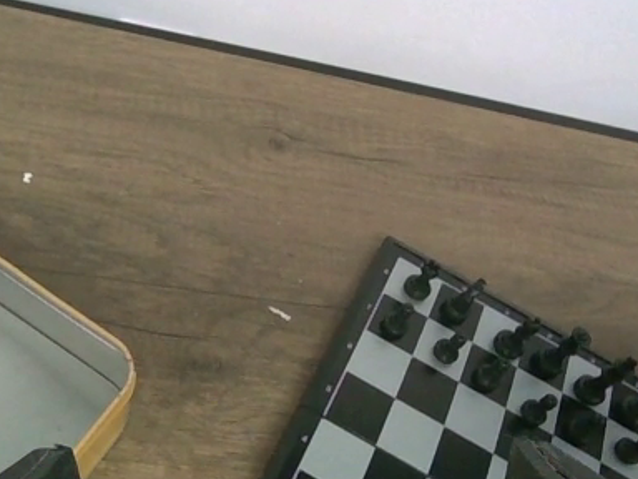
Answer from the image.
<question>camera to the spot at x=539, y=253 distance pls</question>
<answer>about 49.9 cm</answer>
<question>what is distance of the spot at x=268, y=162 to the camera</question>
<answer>about 47.4 cm</answer>
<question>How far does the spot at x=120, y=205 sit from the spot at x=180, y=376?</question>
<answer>about 12.4 cm</answer>
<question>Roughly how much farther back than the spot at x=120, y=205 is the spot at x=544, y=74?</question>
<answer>about 19.3 cm</answer>
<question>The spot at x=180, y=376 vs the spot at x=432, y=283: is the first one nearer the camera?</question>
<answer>yes</answer>
